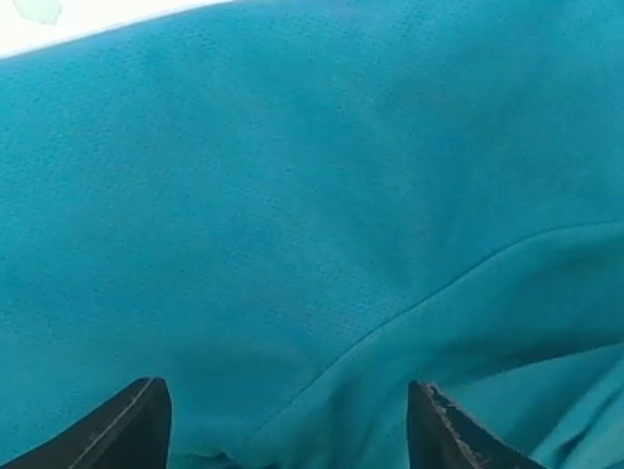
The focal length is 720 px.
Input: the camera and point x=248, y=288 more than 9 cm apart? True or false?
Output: true
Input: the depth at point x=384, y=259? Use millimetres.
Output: 183
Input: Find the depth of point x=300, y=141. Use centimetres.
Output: 17.6
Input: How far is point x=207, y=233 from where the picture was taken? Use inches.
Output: 6.6
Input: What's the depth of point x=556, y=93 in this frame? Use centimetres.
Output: 19.4
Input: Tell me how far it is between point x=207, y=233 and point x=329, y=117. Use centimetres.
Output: 4.1
